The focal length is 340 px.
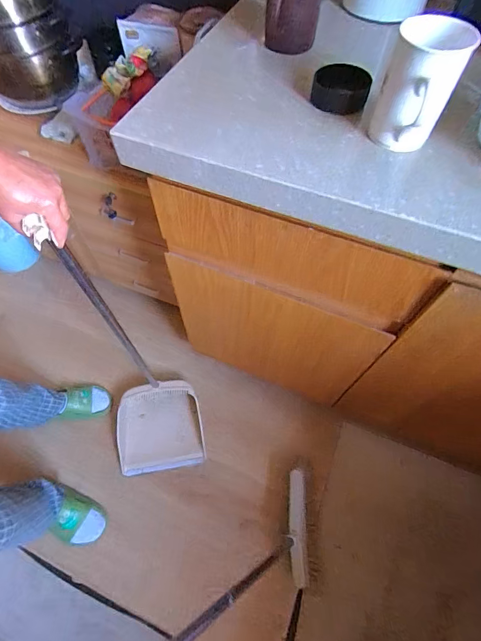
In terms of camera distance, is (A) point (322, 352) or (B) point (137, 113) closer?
(B) point (137, 113)

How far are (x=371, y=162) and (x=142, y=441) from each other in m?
0.927

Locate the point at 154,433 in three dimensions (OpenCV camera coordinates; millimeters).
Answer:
(-256, 333, 1022)

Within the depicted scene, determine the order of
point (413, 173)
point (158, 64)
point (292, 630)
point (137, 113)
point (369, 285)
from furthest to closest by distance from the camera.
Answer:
1. point (292, 630)
2. point (158, 64)
3. point (369, 285)
4. point (137, 113)
5. point (413, 173)

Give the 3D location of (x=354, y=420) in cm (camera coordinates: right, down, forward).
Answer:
(34.0, 29.6, 104.4)

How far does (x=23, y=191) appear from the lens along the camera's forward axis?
14.24 inches

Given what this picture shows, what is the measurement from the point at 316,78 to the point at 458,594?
114.6 centimetres

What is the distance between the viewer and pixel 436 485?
0.976 meters

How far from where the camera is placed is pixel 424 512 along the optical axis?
0.963m

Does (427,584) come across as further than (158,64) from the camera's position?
Yes

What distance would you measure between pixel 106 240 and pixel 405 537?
1.170m

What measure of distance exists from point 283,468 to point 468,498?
492 mm

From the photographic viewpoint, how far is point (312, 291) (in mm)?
587

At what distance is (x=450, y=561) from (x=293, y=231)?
0.957 metres

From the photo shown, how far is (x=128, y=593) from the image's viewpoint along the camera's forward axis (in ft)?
2.841

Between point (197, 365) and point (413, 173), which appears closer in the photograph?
point (413, 173)

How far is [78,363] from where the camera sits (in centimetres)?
116.8

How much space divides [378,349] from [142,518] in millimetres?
777

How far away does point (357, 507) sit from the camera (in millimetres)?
993

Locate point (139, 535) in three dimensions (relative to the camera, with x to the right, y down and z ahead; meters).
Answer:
(-0.271, 0.572, 0.929)

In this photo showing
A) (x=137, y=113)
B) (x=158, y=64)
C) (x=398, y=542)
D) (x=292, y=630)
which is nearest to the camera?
(x=137, y=113)

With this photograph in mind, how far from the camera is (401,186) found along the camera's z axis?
384mm

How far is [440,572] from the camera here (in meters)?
0.893
